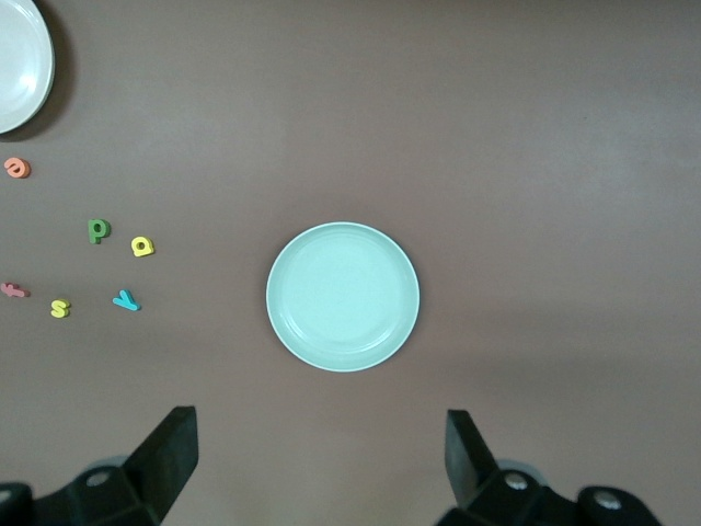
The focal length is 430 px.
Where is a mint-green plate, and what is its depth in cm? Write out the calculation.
Location: (343, 297)
Opposite edges: (274, 262), (411, 331)
Apparent span = √((411 − 274)² + (331 − 262)²) = 153 px
True span ≈ 20.0 cm
Distance from the camera = focal length × true span / apparent span = 430 × 20.0 / 153 = 56.2 cm
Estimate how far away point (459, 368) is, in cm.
58.4
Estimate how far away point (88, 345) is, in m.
0.596
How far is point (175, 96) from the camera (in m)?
0.540
